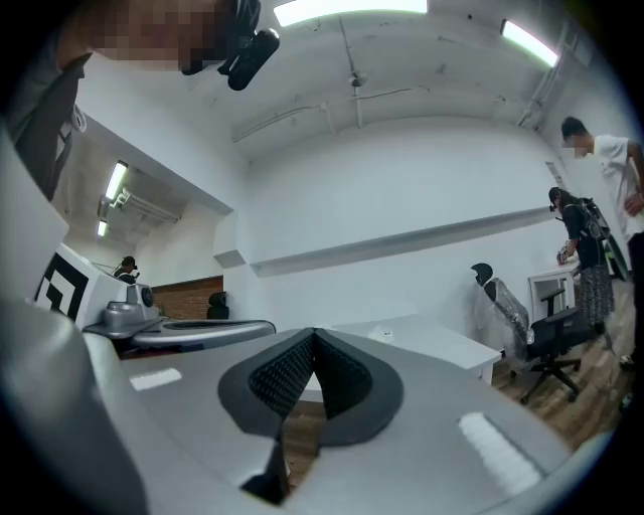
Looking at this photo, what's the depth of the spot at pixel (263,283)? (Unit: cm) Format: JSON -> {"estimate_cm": 172.5}
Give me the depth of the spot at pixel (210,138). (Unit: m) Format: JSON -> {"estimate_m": 1.301}
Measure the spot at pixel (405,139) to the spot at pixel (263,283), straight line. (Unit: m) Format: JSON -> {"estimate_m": 2.446}
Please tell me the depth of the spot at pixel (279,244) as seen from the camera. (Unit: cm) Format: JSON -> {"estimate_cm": 157.4}
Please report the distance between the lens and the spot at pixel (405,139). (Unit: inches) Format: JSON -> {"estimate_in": 56.6}
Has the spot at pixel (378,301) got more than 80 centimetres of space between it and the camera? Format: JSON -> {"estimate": true}
